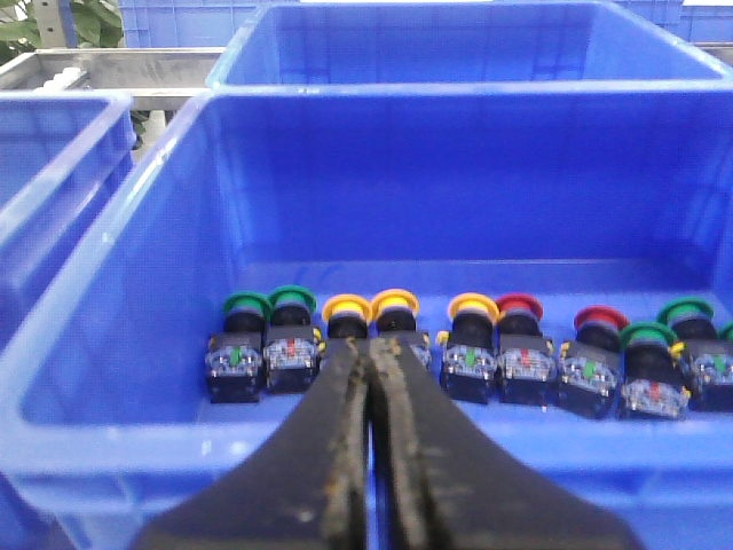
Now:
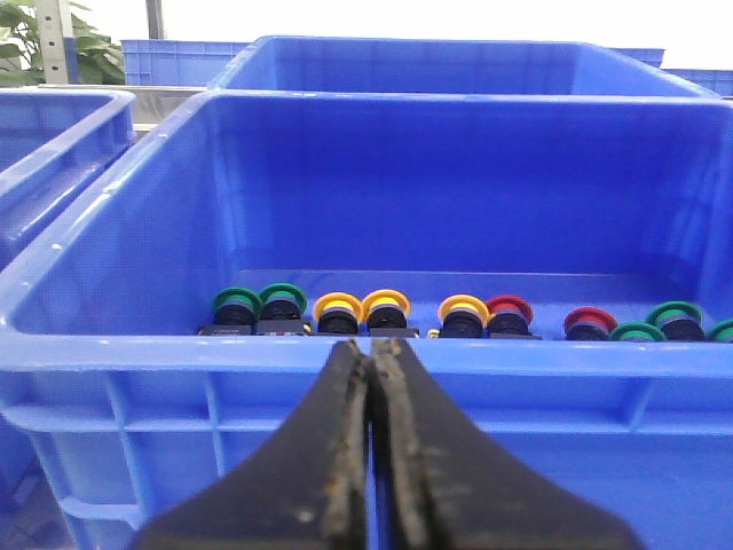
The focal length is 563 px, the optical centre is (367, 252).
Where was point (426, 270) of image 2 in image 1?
[435, 260]
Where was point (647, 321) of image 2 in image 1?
[659, 318]
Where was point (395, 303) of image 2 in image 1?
[404, 304]
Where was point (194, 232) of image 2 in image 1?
[200, 242]
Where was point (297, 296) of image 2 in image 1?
[306, 297]
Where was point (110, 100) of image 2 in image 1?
[107, 105]
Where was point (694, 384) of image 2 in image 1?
[702, 466]
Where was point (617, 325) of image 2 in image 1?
[628, 324]
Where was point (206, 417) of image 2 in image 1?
hidden
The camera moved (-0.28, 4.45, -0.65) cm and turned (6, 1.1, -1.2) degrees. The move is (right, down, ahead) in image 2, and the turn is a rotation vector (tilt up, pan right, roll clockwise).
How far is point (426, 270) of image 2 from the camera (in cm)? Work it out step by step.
Same point in image 1: (435, 260)
Lens distortion: small
Corrected for the turn = (435, 260) rotated by (-6, -1.1, 1.2) degrees = (424, 321)
Parallax in y = 321 - 270 = 51 px
Pixels from centre = 321 - 252 = 69 px
Depth = (focal length * move down - pixels from centre * move ahead) / parallax = (563 * 4.45 - 69 * (-0.65)) / 51 = (2505.35 - (-44.85)) / 51 = 2550.2 / 51 = 50.0 cm
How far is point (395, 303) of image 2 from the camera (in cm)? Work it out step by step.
Same point in image 1: (404, 304)
Lens distortion: small
Corrected for the turn = (404, 304) rotated by (-6, -1.1, 1.2) degrees = (392, 365)
Parallax in y = 365 - 303 = 62 px
Pixels from centre = 365 - 252 = 113 px
Depth = (focal length * move down - pixels from centre * move ahead) / parallax = (563 * 4.45 - 113 * (-0.65)) / 62 = (2505.35 - (-73.45)) / 62 = 2578.8 / 62 = 41.6 cm
